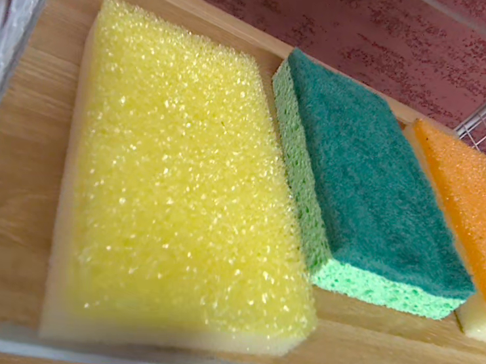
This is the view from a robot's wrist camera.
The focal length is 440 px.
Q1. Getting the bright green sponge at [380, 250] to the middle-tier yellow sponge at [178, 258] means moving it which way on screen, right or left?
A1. left

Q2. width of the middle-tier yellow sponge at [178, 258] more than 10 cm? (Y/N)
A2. N.

